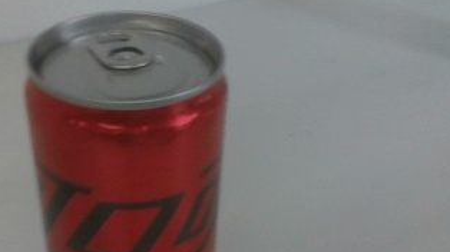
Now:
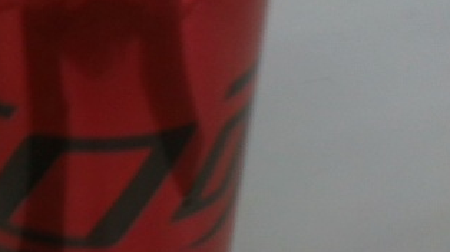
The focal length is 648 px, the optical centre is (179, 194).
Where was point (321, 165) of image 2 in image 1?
[302, 202]
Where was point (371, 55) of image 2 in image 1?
[348, 108]
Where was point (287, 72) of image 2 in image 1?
[277, 126]
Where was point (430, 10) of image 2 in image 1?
[401, 66]
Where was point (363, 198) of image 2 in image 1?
[333, 227]
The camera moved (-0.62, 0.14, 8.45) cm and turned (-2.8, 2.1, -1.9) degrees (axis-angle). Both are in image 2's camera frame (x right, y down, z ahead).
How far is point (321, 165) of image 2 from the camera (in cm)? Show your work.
In image 1: (302, 202)
Lens distortion: small
With the camera's turn undone = (302, 202) rotated by (2.8, -2.1, 1.9) degrees = (278, 174)
Disparity in x = 278 − 321 = -43 px
Pixels from centre = 278 − 179 = 99 px
Depth = (focal length × move right − pixels from centre × move ahead) / disparity = (648 × (-0.62) − 99 × 8.45) / (-43) = (-401.76 − 836.55) / (-43) = -1238.31 / (-43) = 28.8 cm
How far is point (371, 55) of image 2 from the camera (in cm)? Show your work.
In image 1: (348, 108)
Lens distortion: small
With the camera's turn undone = (348, 108) rotated by (2.8, -2.1, 1.9) degrees = (327, 82)
Disparity in x = 327 − 371 = -44 px
Pixels from centre = 327 − 179 = 148 px
Depth = (focal length × move right − pixels from centre × move ahead) / disparity = (648 × (-0.62) − 148 × 8.45) / (-44) = (-401.76 − 1250.6) / (-44) = -1652.36 / (-44) = 37.6 cm
